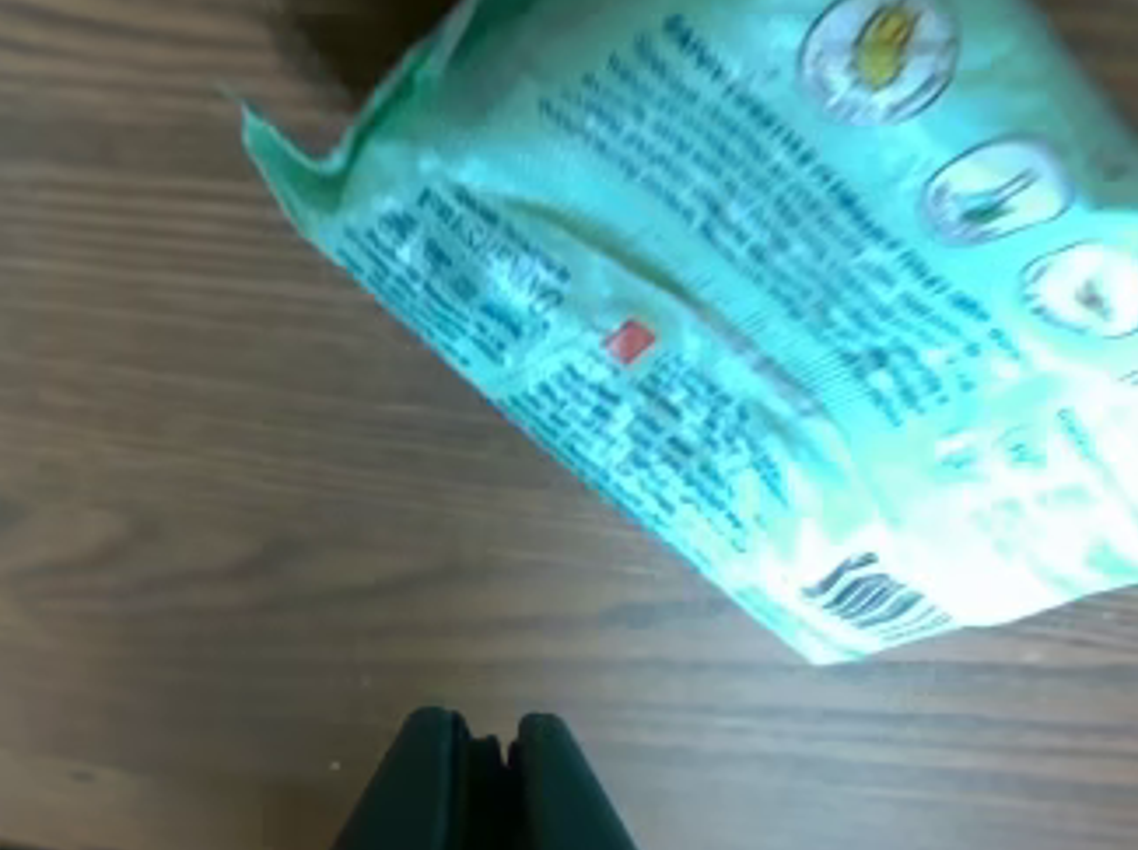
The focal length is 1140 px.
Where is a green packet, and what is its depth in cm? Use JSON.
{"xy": [740, 190], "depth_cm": 10.6}
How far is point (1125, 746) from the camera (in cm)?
20.3
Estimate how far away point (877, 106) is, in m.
0.098
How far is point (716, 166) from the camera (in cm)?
10.5
